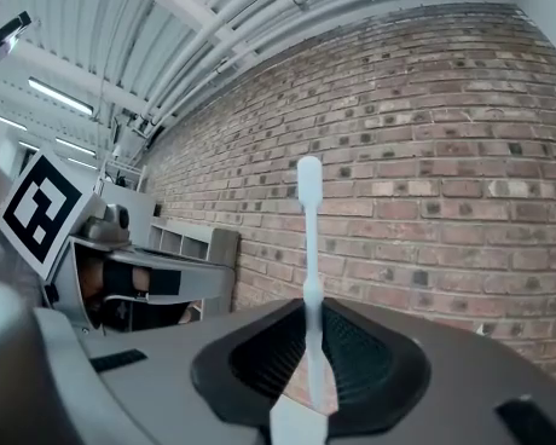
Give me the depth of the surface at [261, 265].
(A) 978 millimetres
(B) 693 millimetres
(B)

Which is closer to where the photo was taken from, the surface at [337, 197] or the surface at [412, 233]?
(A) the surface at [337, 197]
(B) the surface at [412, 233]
(B)

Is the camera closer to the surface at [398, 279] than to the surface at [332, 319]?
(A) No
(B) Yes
(A)

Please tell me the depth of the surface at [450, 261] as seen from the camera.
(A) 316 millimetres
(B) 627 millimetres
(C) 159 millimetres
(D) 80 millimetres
(A)

